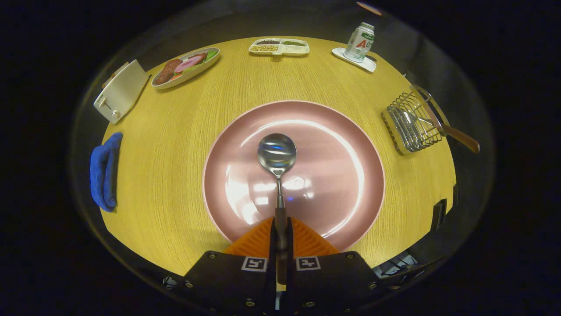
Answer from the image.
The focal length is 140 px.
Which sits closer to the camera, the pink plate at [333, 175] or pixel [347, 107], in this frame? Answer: the pink plate at [333, 175]
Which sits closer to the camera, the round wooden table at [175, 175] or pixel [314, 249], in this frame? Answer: pixel [314, 249]
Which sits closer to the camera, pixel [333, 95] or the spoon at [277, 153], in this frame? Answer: the spoon at [277, 153]
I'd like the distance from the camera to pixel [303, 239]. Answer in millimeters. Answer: 99 mm
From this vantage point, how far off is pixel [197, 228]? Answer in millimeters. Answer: 138 mm
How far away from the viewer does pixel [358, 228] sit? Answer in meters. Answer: 0.131 m
